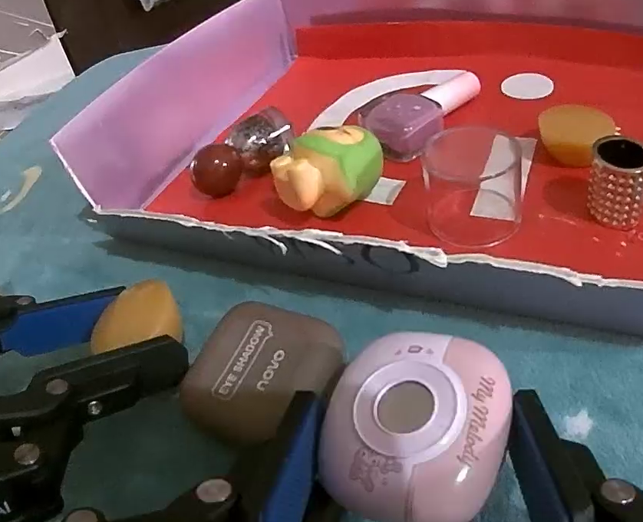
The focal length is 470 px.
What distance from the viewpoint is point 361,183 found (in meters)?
0.19

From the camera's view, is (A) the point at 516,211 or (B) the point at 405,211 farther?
(B) the point at 405,211

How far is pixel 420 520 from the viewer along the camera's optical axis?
3.55 inches

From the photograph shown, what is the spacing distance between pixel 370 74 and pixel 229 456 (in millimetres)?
254

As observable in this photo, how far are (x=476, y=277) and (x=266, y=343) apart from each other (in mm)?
69

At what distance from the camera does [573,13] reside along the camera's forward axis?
0.775 feet

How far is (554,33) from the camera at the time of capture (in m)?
0.25

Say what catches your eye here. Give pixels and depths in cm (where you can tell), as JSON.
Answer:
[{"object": "yellow disc", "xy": [575, 131], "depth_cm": 18.5}, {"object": "purple bottle", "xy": [409, 117], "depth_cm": 21.9}, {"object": "yellow-green toy", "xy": [328, 171], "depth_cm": 18.4}, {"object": "clear cup", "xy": [474, 196]}, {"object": "studded ring holder", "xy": [621, 192]}, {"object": "dark red ball", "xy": [217, 171], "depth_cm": 22.5}]

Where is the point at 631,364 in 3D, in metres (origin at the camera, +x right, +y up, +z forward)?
(0.098, -0.033, 0.124)

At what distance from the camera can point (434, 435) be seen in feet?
0.31

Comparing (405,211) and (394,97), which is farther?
(394,97)

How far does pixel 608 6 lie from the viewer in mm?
221

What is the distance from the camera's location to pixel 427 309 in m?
0.16

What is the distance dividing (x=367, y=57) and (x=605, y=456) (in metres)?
0.30

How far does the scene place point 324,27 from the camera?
320 mm

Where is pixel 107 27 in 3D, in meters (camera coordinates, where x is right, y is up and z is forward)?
(-0.473, 0.485, 0.836)

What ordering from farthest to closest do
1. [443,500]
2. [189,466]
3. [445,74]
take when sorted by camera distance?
[445,74] > [189,466] > [443,500]

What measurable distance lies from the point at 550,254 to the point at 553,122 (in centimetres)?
7.4
